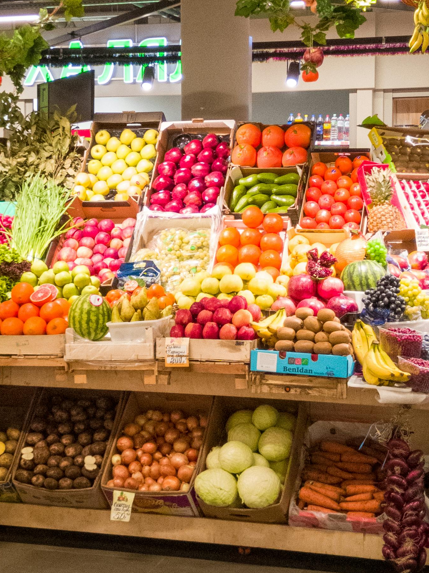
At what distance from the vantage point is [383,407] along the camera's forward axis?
4160mm

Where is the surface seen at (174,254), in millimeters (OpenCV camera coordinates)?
(-244, -195, 4627)

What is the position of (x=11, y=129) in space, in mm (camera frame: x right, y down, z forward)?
(-1549, -1190, 5766)

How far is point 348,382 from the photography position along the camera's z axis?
3.44 meters

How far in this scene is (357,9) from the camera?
4.62 meters

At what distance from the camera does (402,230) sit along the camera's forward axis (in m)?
4.61

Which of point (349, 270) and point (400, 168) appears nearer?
point (349, 270)

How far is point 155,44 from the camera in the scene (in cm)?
1285

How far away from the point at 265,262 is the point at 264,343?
80 centimetres

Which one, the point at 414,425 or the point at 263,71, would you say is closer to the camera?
the point at 414,425

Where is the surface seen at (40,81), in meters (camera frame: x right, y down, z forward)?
(-3.12, -3.67, 13.60)

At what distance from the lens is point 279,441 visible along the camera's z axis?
3.91 m

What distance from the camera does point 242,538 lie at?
3.78m

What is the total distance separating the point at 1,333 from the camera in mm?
3859

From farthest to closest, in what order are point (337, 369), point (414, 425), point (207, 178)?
point (207, 178) → point (414, 425) → point (337, 369)

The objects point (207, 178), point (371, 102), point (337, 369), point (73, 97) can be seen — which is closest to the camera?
point (337, 369)

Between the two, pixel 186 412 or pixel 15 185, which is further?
pixel 15 185

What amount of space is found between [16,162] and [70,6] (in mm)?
1126

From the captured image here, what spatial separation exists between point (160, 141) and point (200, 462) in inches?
97.1

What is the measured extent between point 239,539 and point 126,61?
30.9 feet

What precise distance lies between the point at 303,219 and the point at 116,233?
1241mm

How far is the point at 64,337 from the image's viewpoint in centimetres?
375

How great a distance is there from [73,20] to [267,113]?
3759 millimetres
